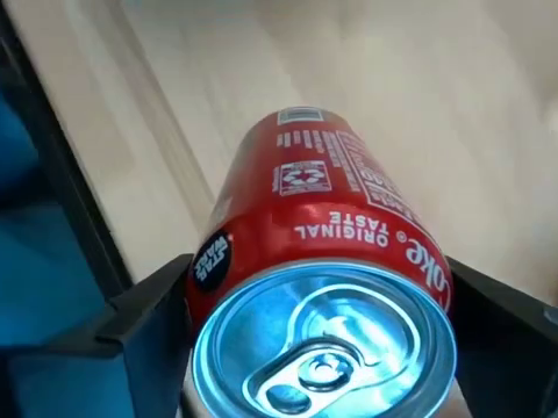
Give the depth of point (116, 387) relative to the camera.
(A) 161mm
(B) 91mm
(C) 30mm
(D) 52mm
D
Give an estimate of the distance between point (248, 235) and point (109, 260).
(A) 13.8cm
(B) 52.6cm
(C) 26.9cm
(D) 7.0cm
C
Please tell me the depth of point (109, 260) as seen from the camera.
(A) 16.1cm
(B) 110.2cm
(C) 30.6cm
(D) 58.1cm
C
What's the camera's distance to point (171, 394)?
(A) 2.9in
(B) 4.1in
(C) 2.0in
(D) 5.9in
A
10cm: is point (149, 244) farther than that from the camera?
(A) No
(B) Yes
B
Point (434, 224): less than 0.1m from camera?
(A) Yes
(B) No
B
